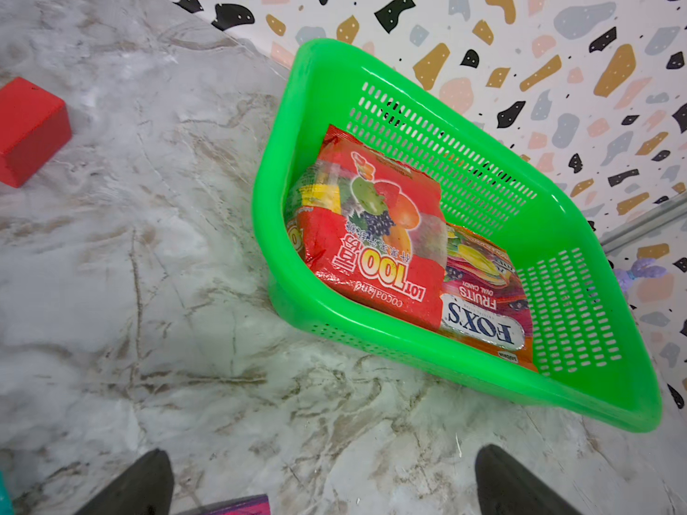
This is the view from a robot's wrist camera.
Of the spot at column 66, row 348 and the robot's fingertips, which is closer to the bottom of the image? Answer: The robot's fingertips are closer to the bottom edge than the spot at column 66, row 348.
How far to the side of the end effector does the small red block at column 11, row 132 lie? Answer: 18.4 centimetres to the left to line up with the small red block at column 11, row 132.
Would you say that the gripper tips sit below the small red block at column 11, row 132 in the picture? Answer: Yes.
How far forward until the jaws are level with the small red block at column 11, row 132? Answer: About 14.2 centimetres along the axis.
